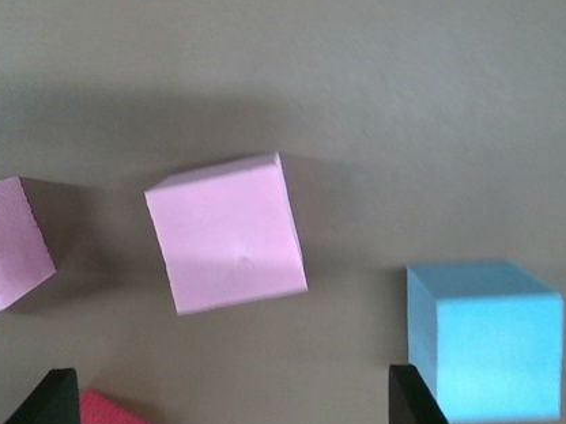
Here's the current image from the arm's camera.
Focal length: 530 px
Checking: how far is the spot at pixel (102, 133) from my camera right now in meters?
It's about 0.29 meters away.
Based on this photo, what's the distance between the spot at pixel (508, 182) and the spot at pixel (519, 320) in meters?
Just about 0.08 meters.
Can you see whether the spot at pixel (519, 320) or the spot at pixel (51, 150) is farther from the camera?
The spot at pixel (51, 150) sits farther back.
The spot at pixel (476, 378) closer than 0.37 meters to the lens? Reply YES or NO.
YES.
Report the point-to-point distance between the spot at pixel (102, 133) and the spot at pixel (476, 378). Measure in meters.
About 0.23 meters apart.
